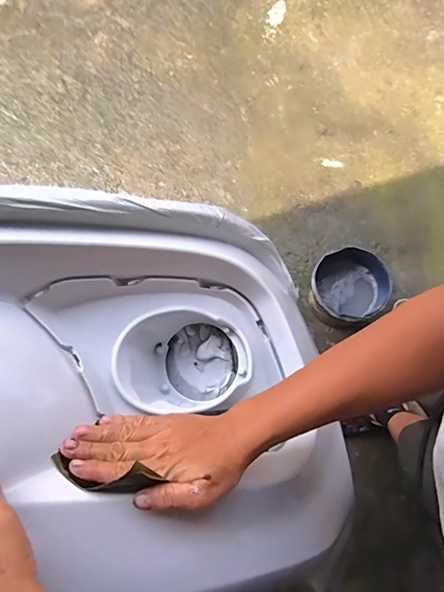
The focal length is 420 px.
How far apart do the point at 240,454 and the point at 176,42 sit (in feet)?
5.97

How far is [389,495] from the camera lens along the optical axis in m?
1.25

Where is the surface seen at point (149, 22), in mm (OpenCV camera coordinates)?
(-311, -1163, 1796)

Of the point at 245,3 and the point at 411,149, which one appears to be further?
the point at 245,3

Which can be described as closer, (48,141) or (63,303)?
(63,303)

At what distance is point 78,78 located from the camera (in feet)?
5.70

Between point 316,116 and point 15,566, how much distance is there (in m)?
1.66

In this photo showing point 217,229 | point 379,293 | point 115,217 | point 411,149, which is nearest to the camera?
point 115,217

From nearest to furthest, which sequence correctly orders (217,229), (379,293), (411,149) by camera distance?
(217,229) → (379,293) → (411,149)

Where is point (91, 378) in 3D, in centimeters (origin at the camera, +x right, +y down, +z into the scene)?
(-14.1, 8.9, 45.5)

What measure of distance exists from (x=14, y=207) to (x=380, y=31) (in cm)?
186.4

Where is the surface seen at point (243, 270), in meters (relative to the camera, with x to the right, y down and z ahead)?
(0.028, -0.032, 0.541)

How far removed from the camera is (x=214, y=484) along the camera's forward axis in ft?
1.29

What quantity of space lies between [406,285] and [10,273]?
4.233ft

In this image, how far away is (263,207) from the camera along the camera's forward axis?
1.54 meters

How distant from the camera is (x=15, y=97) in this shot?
1.73 m

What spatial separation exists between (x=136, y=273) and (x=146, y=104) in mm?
1417

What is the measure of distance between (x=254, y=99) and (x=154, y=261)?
137.7cm

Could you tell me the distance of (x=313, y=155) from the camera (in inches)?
61.85

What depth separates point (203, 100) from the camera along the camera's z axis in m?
1.67

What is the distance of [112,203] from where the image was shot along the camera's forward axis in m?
0.45

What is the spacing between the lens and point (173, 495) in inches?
15.16

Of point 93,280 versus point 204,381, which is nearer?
point 93,280
